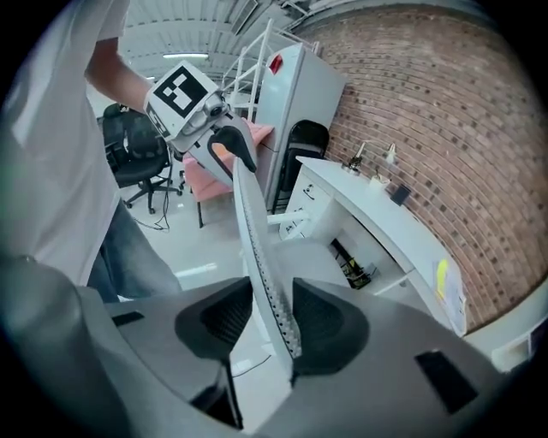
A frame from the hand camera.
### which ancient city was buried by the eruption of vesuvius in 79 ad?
pompeii

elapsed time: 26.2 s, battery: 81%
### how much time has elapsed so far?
26.2 seconds have elapsed.

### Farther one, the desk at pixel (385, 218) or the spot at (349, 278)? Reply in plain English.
That would be the spot at (349, 278).

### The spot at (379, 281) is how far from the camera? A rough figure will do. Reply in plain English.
607 mm from the camera.

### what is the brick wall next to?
the brick wall is next to the white desk.

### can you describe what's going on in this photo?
a person in a white top and jeans stands on the left of a bright room, and two grippers are holding a thin, pale, flat item between them. behind them are office chairs, a tall pale cabinet or fridge and a white piece of furniture with drawers. a curved-looking brick wall fills the right side.

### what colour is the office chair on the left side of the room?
black

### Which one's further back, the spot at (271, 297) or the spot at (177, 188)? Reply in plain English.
The spot at (177, 188) is further away.

